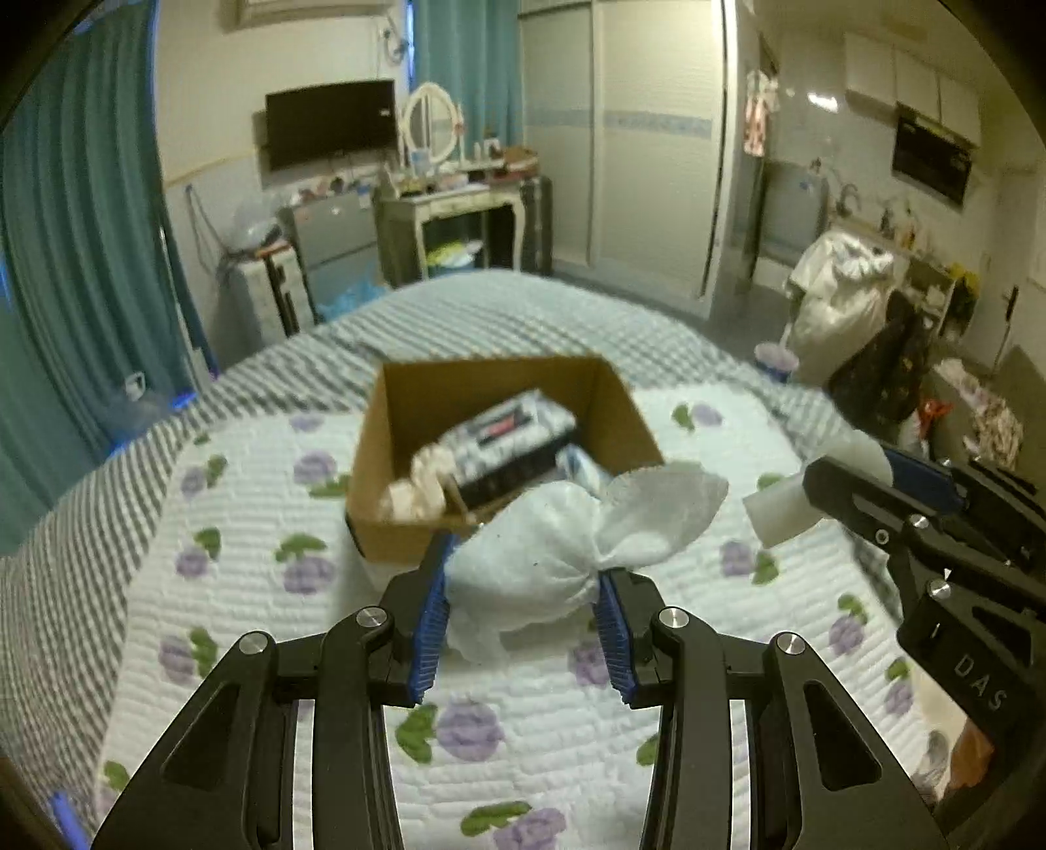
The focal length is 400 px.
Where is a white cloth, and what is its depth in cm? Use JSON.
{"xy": [535, 561], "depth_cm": 8.9}
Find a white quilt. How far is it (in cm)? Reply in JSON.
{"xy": [528, 754], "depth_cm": 21.0}
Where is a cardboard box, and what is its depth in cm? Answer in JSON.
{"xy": [419, 399], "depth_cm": 37.7}
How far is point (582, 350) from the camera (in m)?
0.544
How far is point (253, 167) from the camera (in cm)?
128.0
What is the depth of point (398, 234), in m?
1.848
